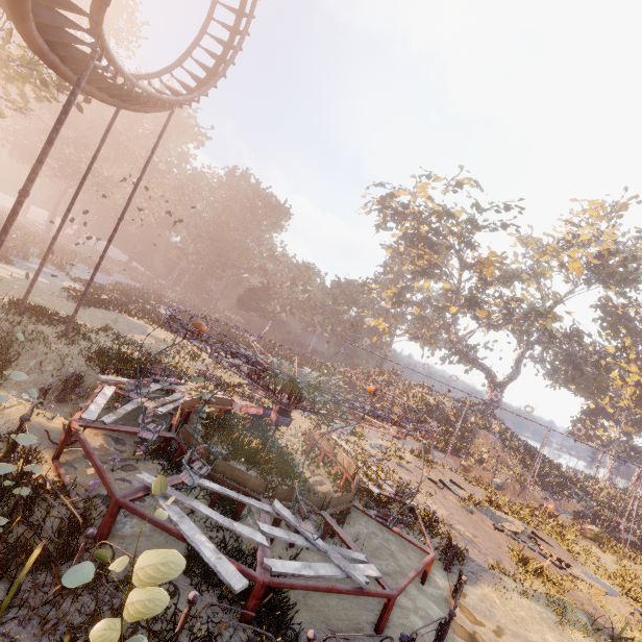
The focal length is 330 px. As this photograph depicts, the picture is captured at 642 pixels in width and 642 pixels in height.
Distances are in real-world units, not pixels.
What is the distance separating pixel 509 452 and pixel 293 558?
32.6 metres

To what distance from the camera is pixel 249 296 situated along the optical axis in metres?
55.0

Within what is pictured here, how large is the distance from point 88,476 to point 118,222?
1114 centimetres

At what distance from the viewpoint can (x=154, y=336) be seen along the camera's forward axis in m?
24.0

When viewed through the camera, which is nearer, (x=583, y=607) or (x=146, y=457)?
(x=146, y=457)

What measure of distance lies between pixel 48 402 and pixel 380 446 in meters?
18.6

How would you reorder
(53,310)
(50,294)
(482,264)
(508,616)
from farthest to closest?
1. (482,264)
2. (50,294)
3. (53,310)
4. (508,616)

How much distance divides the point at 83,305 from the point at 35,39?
1876cm

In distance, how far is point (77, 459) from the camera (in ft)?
29.7

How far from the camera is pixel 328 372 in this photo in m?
45.2

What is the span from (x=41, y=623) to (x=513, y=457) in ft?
120

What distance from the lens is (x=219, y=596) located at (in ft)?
20.8

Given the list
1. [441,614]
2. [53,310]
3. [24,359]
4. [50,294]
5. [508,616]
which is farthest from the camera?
[50,294]

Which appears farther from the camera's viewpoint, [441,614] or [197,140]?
[197,140]

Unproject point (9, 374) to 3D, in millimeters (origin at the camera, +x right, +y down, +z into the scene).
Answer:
(-6672, 1146, 7102)

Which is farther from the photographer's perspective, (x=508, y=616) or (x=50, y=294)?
(x=50, y=294)

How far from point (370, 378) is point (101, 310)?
32.7 metres

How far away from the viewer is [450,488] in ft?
68.1

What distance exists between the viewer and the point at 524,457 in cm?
3532

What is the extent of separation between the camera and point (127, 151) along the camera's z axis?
5183 cm

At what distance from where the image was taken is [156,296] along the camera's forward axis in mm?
49082

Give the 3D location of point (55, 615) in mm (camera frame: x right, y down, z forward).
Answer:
(-3911, 4335, 4946)

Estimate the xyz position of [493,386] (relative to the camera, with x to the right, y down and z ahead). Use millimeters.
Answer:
(21421, 8071, 41821)
